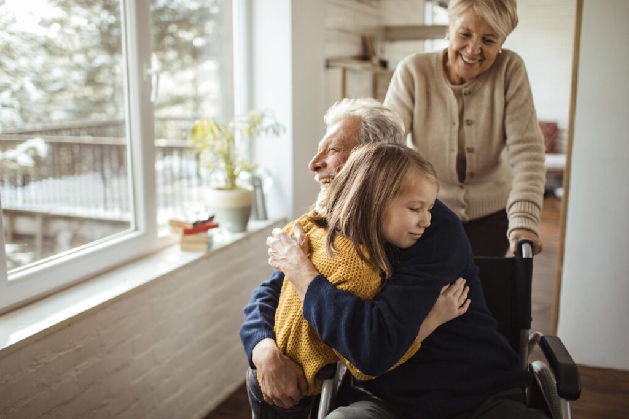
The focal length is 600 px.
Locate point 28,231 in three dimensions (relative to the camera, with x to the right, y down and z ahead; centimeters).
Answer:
(-90, 7, 189)

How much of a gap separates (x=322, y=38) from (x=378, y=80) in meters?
1.27

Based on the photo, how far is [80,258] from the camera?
1990mm

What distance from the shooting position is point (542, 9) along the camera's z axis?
276 inches

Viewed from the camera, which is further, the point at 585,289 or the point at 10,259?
the point at 585,289

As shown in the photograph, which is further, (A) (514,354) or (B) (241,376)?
(B) (241,376)

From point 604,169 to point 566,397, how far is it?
5.96 ft

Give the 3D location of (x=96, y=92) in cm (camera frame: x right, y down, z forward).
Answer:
(-78, -42, 215)

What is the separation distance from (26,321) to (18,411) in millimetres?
240

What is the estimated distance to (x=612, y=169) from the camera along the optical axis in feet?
9.18

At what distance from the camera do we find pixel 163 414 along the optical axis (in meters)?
2.17

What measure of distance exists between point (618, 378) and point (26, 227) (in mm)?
2669

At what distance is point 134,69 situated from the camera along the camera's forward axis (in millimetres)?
2232

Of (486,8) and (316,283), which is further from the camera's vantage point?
(486,8)

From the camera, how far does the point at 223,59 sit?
2898mm

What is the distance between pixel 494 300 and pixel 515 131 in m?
0.59

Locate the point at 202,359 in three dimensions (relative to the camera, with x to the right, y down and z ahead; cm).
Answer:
(-45, 61, 242)

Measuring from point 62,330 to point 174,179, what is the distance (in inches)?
42.7

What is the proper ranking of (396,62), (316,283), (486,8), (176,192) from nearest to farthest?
(316,283) → (486,8) → (176,192) → (396,62)

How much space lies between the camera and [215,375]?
8.29ft

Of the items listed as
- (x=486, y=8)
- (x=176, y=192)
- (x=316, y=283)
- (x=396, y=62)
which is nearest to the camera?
(x=316, y=283)

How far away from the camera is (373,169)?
4.06ft

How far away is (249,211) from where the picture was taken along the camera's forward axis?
2.67m
